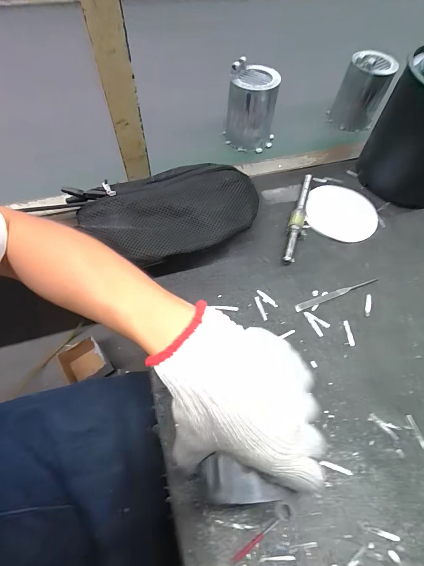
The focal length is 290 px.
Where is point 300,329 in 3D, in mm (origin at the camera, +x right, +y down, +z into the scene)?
(121, 63, 391)

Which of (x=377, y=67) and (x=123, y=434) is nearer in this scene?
(x=123, y=434)

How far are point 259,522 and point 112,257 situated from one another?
0.300 meters

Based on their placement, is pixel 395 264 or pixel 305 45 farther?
pixel 305 45

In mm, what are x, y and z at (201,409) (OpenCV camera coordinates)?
(-8, 87, 198)

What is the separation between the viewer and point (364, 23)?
1.148 m

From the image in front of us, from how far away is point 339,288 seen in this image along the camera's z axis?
0.422 m

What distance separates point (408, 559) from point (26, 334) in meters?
1.299

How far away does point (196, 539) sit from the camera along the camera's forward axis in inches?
11.10

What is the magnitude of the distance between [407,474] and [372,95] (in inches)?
25.61

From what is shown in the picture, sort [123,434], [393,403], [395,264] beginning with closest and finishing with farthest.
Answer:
[393,403]
[123,434]
[395,264]

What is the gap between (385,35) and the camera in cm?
121.2

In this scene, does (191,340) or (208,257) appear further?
(208,257)

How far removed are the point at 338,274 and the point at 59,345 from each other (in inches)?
43.56

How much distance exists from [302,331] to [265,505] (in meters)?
0.200

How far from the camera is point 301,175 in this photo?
0.531 meters

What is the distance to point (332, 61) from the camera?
1258mm

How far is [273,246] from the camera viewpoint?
0.454 meters

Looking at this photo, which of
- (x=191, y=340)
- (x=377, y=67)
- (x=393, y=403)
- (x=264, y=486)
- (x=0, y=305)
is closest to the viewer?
(x=191, y=340)

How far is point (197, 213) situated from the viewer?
401mm

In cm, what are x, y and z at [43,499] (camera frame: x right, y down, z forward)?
(-20.5, 26.2, 34.8)

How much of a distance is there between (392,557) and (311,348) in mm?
213

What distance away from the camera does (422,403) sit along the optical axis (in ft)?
1.158
